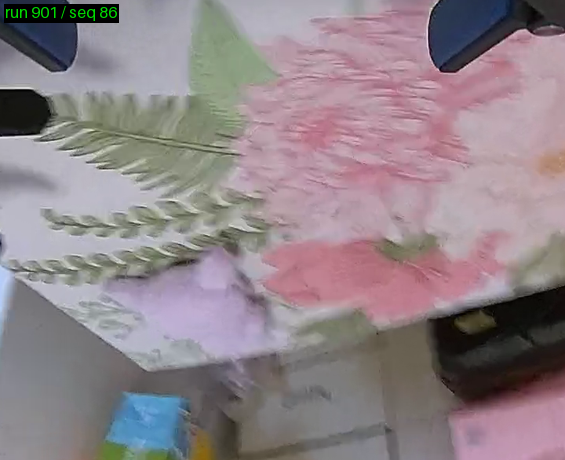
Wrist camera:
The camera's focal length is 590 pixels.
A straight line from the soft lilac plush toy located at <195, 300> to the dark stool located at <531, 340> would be six hundred eleven millimetres long.
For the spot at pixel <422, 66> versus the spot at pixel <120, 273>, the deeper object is the spot at pixel <120, 273>.
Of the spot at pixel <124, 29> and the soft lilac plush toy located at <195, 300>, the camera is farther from the soft lilac plush toy located at <195, 300>.
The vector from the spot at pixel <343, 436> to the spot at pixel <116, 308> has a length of seven hundred eighty-seven millimetres.
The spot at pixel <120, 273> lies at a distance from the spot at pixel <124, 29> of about one hundred ninety-seven millimetres.
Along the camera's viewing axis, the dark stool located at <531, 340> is seven hundred ninety-two millimetres out.
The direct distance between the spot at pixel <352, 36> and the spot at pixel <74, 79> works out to one hundred thirty-three millimetres.
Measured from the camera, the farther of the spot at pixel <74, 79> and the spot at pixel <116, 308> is the spot at pixel <116, 308>.
